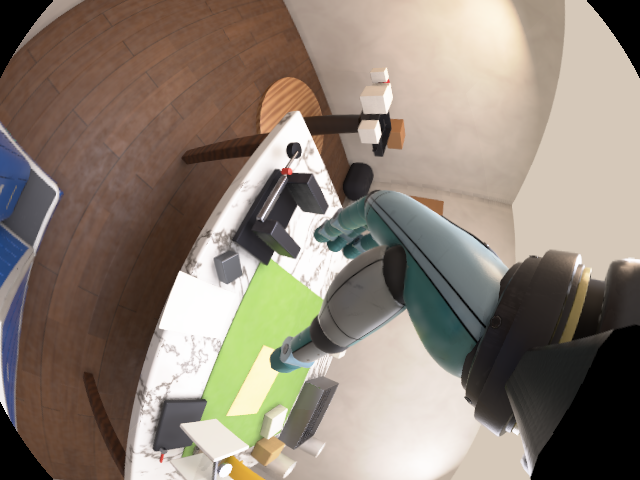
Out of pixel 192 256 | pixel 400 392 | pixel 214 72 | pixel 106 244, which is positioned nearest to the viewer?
pixel 192 256

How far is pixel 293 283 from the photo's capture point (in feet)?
2.414

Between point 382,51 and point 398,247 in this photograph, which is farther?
point 382,51

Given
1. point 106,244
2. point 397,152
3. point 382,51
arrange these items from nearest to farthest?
point 106,244, point 382,51, point 397,152

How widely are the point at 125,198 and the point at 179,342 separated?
792mm

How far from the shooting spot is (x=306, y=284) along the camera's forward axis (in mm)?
834

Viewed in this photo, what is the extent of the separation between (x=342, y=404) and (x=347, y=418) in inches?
6.51

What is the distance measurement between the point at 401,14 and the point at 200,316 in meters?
2.148

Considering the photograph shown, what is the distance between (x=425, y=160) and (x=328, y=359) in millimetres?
2272

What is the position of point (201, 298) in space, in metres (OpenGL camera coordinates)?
(-0.260, -0.129, -0.414)

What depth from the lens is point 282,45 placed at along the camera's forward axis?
1.242 m

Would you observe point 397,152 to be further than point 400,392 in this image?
Yes

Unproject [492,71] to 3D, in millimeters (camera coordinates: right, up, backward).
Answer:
(1396, 1363, -955)

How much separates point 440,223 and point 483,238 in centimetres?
264.6

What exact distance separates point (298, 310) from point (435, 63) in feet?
6.747

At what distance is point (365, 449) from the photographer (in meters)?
1.364

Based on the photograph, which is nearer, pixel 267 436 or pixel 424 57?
pixel 267 436

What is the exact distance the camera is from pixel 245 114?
3.948ft

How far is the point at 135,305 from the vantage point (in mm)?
798

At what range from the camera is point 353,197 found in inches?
106.24

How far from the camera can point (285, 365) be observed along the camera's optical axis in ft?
0.443

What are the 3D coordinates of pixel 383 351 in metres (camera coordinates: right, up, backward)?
(0.618, -1.086, -1.851)

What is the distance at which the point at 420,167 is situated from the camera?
2.324 metres
